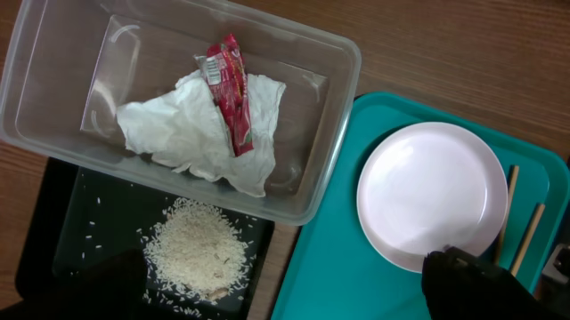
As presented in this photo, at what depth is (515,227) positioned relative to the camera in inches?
14.82

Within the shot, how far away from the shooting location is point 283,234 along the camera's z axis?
1.228 feet

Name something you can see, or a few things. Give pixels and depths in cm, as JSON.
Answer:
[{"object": "napkin", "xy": [186, 133], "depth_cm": 34.8}, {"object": "wrapper", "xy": [230, 89], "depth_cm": 34.2}, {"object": "black tray", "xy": [53, 204], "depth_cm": 35.2}]

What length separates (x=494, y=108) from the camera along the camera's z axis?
14.74 inches

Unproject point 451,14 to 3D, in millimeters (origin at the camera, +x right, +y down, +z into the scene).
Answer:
(213, -190, 370)

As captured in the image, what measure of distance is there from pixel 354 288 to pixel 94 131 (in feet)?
1.284

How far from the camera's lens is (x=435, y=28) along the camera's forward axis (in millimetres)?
370

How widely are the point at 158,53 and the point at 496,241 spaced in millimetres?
500

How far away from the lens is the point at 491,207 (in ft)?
1.210

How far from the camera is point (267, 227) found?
371 mm

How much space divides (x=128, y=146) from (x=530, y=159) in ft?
1.679

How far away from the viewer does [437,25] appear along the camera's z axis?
37.0 cm

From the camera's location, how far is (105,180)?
366mm

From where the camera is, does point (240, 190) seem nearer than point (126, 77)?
Yes

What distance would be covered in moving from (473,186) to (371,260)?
0.533ft

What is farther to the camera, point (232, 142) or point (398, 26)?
point (398, 26)

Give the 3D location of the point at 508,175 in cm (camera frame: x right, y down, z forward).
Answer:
(28.9, 1.9, 37.4)

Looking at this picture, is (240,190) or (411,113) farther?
(411,113)
